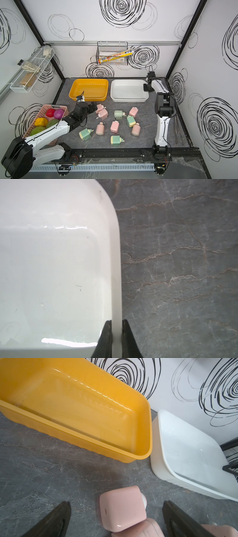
- Quick one: the pink pencil sharpener at pixel (x=121, y=512) or the worktop at pixel (x=20, y=466), which is farther out from the camera?
[A] the pink pencil sharpener [B] the worktop
- B
- Depth reading at the spot at pixel (x=186, y=380)?
[A] 29.6 cm [B] 42.7 cm [C] 89.2 cm [D] 61.7 cm
- B
- The pink pencil sharpener at pixel (x=121, y=512) and the worktop at pixel (x=20, y=466): distance?
[A] 9.4 cm [B] 20.0 cm [C] 42.9 cm [D] 4.4 cm
- B
- Find the depth of the spot at pixel (x=76, y=522).
[A] 18.2 cm [B] 28.9 cm
- A
